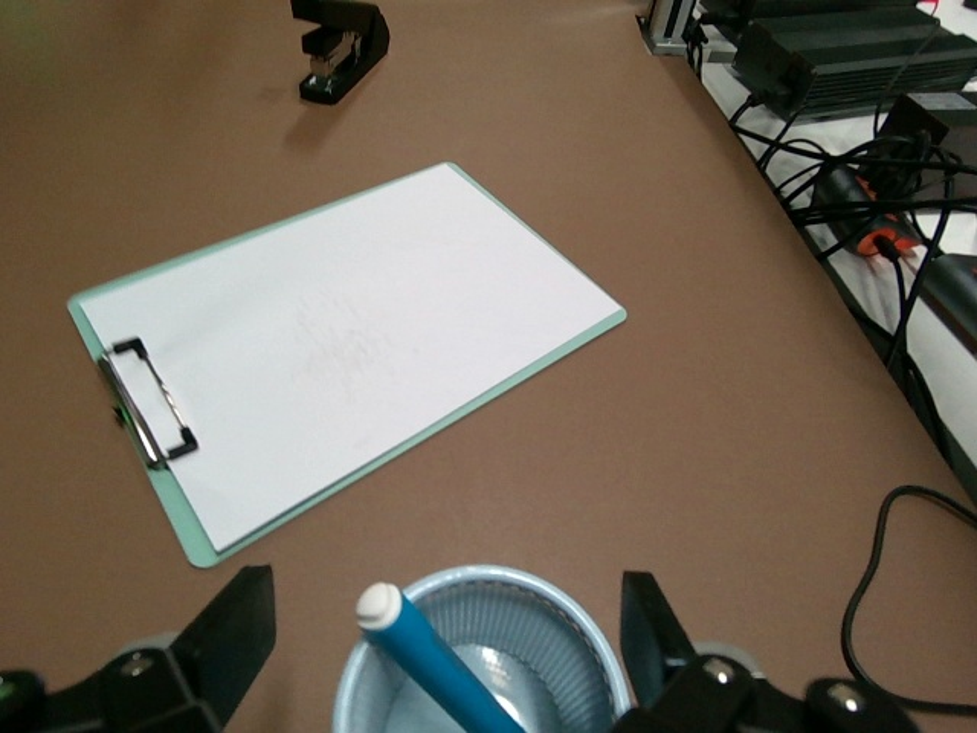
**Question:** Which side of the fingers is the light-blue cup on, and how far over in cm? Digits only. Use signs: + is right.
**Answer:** 2.5

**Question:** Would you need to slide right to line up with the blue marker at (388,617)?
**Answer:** nope

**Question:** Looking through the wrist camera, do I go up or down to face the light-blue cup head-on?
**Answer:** down

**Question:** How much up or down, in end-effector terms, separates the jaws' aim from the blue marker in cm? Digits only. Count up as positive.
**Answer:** -1.4

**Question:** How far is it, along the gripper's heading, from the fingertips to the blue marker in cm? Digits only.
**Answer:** 0.8

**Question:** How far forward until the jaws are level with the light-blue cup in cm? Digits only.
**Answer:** 6.1

